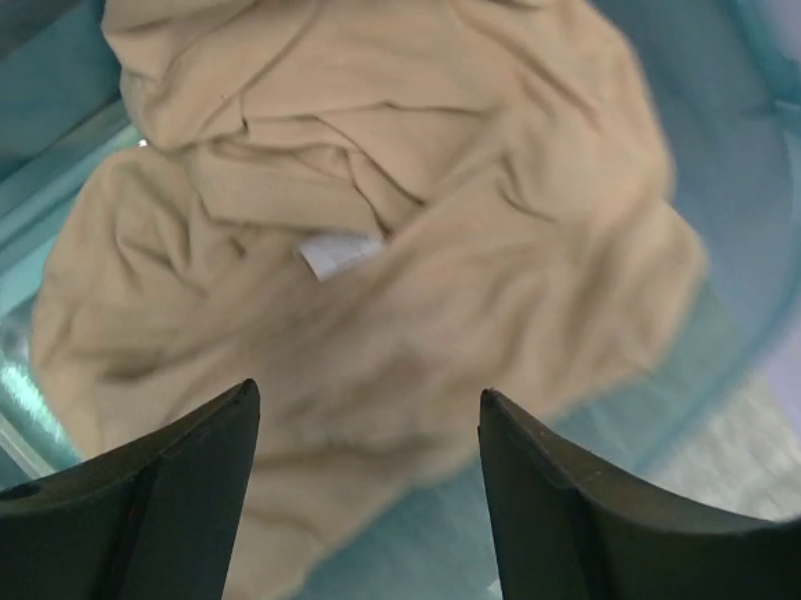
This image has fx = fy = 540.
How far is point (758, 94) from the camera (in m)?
0.217
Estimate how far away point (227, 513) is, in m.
0.122
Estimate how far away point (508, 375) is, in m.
0.232
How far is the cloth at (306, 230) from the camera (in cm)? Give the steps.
Real size ≈ 27.7 cm
Edge pixels: (46, 394), (619, 34)
Apparent size = √((619 - 46)² + (394 - 34)²) = 677 px
Depth = focal length × real size / apparent size = 540 × 27.7 / 677 = 22.1 cm
